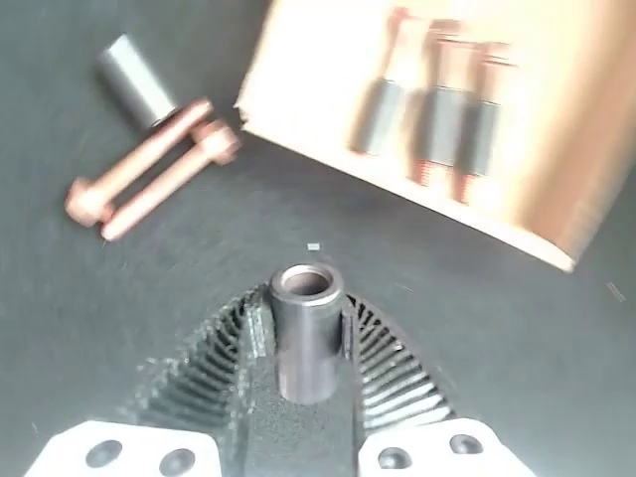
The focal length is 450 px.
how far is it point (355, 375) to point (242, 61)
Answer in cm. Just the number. 17.0
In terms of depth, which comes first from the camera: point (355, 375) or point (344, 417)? point (355, 375)
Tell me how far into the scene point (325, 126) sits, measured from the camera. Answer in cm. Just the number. 22.6
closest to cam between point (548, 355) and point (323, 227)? point (323, 227)
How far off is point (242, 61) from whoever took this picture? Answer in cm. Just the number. 21.8
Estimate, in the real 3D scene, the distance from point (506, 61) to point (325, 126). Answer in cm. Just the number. 10.0
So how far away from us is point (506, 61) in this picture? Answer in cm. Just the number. 23.4
